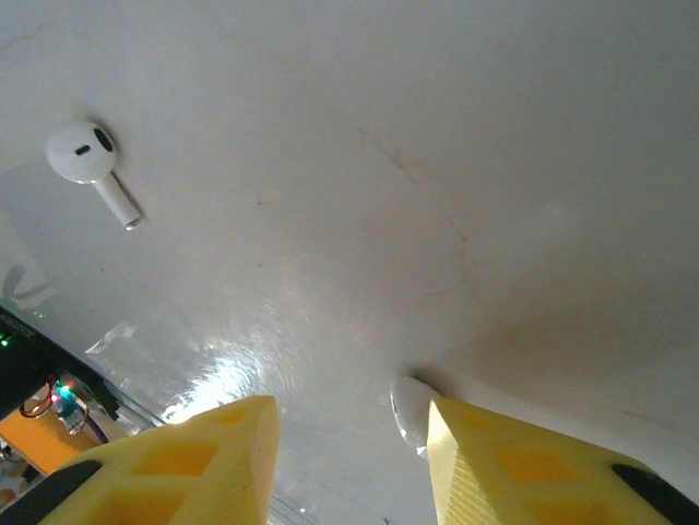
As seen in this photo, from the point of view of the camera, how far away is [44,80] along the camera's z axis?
0.112 meters

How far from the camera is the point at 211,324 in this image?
0.503 feet

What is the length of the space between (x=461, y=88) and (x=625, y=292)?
3.9 centimetres

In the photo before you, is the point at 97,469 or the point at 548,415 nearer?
the point at 97,469

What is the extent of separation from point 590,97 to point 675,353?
4.3 cm

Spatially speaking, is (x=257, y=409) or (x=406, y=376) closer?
(x=257, y=409)

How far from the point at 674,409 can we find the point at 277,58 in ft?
0.297

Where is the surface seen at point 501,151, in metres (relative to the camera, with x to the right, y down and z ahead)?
(0.022, -0.016, 0.062)

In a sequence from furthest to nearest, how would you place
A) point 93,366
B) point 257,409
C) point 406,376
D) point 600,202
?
point 93,366 > point 406,376 > point 257,409 > point 600,202

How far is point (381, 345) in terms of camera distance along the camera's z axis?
106 mm

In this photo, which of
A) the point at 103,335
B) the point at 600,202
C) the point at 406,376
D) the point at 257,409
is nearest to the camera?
the point at 600,202

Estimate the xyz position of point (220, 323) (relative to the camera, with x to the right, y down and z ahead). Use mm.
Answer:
(-44, 21, 149)

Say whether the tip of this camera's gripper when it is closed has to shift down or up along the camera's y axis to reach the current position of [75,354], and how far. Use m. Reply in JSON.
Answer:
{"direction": "down", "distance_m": 0.038}

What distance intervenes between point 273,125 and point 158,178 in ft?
0.158

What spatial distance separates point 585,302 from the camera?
69 millimetres

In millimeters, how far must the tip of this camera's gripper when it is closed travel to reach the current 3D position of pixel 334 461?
95

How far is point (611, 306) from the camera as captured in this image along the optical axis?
0.222 ft

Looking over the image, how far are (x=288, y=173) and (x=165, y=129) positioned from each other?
3.5cm

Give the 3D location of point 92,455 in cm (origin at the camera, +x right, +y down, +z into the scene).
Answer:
(-3.9, 3.0, 6.6)

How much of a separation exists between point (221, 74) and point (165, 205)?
51 mm

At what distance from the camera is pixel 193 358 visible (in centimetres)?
18.6

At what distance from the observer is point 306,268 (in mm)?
103

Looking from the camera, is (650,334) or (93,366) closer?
(650,334)

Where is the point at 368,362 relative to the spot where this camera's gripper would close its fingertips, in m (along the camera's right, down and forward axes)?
(0.004, -0.007, 0.021)

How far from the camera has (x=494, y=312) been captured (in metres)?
0.081

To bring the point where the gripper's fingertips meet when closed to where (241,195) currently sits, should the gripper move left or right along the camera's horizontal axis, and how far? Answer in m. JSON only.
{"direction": "left", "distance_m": 0.026}

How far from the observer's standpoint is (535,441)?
0.070 m
